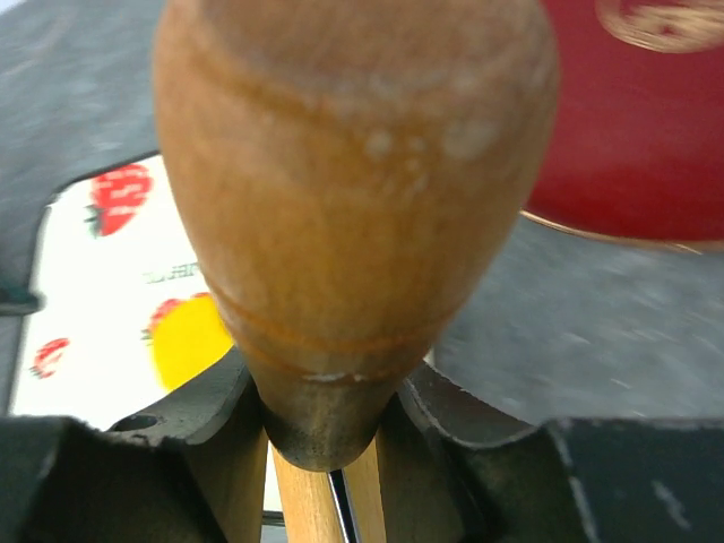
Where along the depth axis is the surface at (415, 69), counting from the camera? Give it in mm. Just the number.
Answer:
45
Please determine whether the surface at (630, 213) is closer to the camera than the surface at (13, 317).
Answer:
yep
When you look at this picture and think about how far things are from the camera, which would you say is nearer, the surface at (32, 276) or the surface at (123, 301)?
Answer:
surface at (123, 301)
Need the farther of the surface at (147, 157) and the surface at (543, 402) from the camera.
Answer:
surface at (147, 157)
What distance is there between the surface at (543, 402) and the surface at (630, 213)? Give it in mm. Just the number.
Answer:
103
